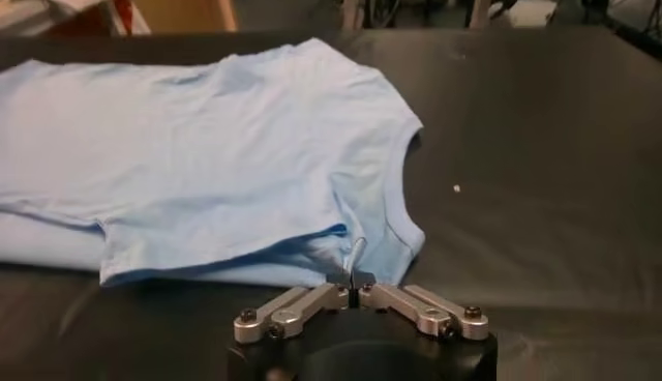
- the point at [172, 121] or the point at [594, 341] farther away: the point at [172, 121]
- the point at [172, 121] to the point at [593, 167] dist: 0.405 m
- d(the point at [454, 114], the point at [502, 115]): 0.050 m
- more distant: the point at [502, 115] or the point at [593, 167]: the point at [502, 115]
